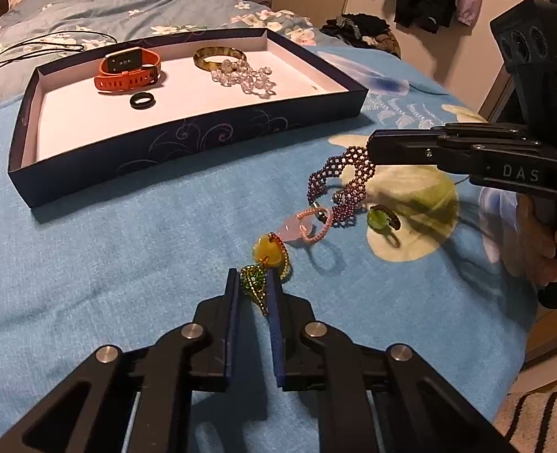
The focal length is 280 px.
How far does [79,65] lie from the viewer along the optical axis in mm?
204

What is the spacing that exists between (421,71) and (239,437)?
1.83 metres

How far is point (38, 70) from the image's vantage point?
0.574 ft

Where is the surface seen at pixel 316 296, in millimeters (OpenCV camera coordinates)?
(20, 36, 140)

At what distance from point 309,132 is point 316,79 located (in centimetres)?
10.7

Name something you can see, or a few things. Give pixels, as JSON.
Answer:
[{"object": "slinky purple bracelet", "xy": [346, 179]}]

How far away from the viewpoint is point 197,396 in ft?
0.32

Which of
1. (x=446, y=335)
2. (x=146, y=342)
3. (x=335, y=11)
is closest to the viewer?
(x=146, y=342)

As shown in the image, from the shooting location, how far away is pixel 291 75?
0.29 meters

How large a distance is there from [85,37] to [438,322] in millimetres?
948

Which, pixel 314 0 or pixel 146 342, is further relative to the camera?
pixel 314 0

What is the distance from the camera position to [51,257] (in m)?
0.11

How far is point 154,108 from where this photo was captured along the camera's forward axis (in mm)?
203

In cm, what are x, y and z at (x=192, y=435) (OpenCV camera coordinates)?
(-3.2, 8.7, 8.7)

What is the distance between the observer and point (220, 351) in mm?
75

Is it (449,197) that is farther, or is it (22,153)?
(449,197)

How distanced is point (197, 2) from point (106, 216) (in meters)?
1.15

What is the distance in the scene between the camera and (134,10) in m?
0.75
